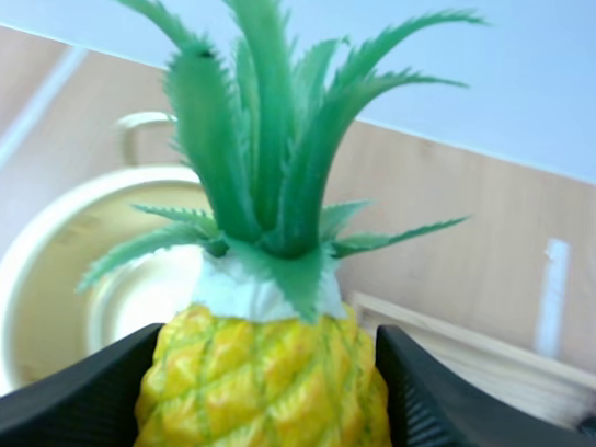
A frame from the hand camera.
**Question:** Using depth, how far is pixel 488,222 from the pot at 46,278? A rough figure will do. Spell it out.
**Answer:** twelve inches

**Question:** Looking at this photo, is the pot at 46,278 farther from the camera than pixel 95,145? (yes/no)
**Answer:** no

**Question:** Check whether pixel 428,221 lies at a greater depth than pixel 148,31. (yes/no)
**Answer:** no

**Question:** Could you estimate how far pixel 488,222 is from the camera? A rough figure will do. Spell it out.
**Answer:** twelve inches

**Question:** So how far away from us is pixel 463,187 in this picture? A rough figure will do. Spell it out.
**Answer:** thirteen inches

